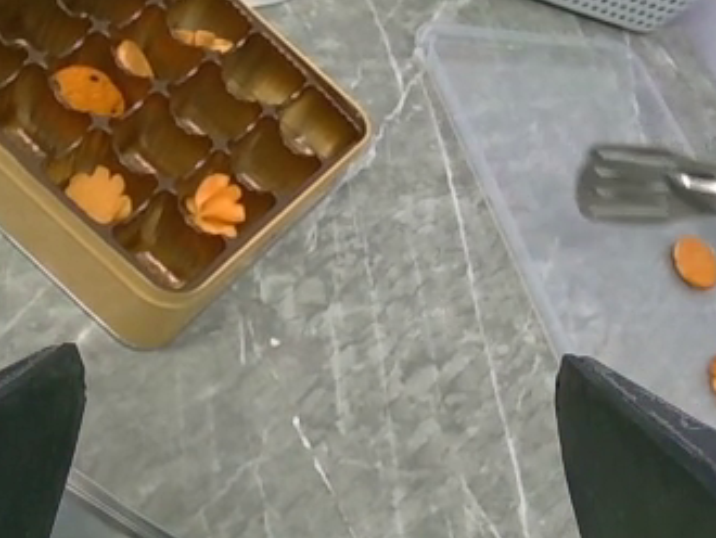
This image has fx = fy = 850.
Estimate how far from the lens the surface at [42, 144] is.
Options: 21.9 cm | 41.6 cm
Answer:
41.6 cm
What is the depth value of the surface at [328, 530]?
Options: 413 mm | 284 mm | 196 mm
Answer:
413 mm
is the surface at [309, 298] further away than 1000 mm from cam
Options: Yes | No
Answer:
No
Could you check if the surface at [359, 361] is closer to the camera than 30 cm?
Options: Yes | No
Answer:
No
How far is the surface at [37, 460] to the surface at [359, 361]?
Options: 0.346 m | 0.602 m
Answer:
0.346 m
